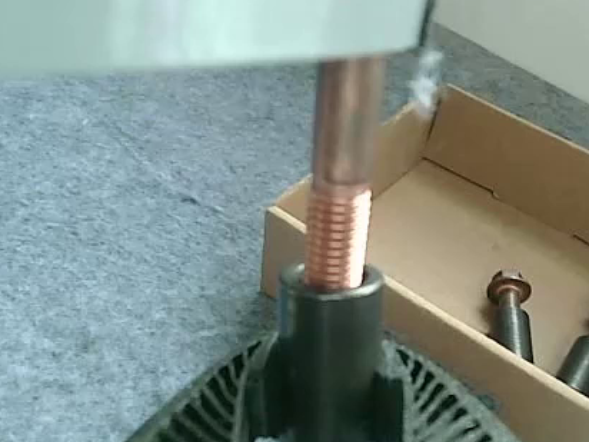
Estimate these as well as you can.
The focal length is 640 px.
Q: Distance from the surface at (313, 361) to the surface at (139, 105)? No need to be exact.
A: 329 mm
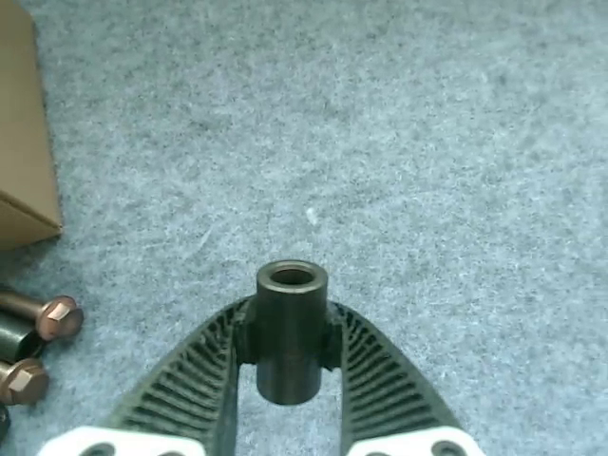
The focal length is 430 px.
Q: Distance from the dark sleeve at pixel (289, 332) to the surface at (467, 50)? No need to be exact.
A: 207 mm
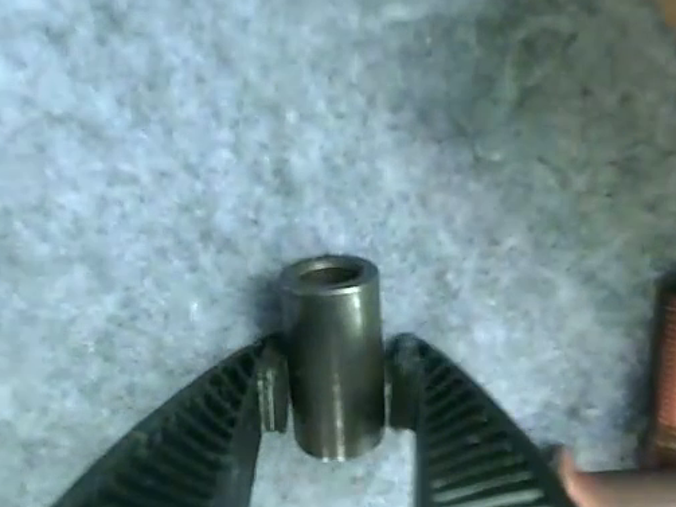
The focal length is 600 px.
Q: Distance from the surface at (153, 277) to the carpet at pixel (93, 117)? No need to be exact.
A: 31 mm
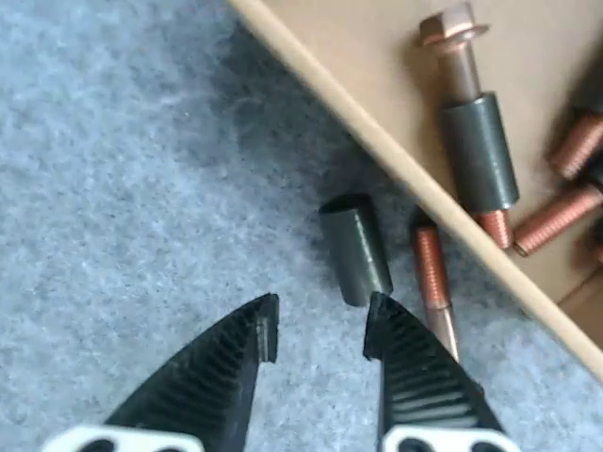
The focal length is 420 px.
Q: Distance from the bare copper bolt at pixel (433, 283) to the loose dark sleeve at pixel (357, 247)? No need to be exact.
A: 32 mm
